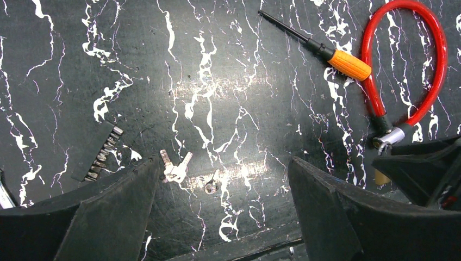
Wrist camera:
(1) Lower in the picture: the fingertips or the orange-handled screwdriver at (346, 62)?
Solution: The fingertips.
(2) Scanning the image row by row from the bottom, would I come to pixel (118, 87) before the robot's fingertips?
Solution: No.
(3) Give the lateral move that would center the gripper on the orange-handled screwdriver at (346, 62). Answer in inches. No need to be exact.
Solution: 7 in right.
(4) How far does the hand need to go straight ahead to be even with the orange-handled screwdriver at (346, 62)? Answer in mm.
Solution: Roughly 209 mm.
